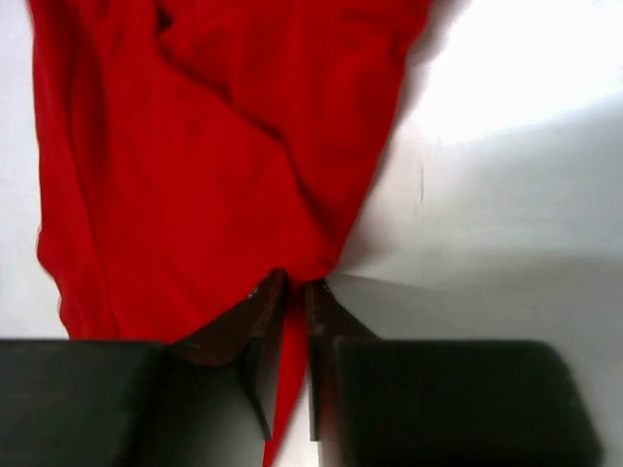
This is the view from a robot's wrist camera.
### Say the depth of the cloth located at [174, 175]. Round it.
Approx. 18 cm.

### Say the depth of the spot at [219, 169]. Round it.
Approx. 16 cm.

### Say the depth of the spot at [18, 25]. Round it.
Approx. 25 cm.

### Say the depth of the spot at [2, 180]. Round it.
Approx. 35 cm.

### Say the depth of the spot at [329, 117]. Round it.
Approx. 13 cm.

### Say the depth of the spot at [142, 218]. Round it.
Approx. 21 cm.

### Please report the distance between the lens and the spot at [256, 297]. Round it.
Approx. 11 cm.

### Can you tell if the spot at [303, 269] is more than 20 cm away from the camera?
No.

